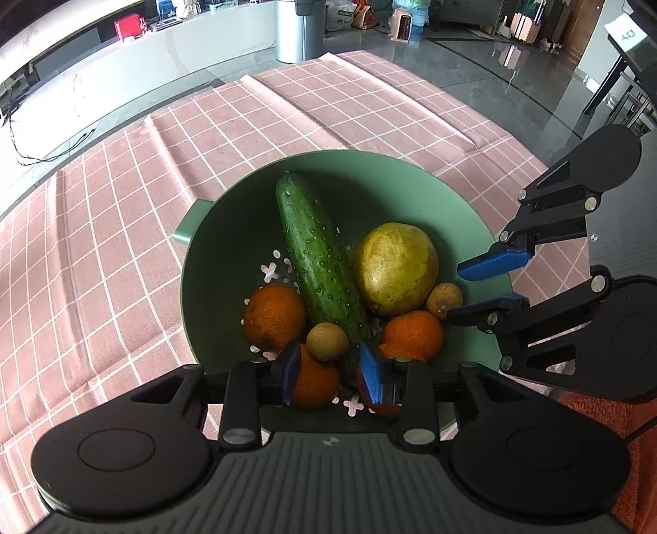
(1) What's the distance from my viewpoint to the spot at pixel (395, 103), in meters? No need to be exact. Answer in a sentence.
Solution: The spot at pixel (395, 103) lies at roughly 0.40 m from the camera.
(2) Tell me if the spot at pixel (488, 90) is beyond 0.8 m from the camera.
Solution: yes
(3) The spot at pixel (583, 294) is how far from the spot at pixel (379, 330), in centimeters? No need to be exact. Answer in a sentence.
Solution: The actual distance between the spot at pixel (379, 330) and the spot at pixel (583, 294) is close to 15 cm.
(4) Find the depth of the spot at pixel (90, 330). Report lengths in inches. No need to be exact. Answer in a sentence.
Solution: The range from the camera to the spot at pixel (90, 330) is 8 in.
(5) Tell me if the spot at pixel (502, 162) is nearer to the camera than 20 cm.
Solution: no
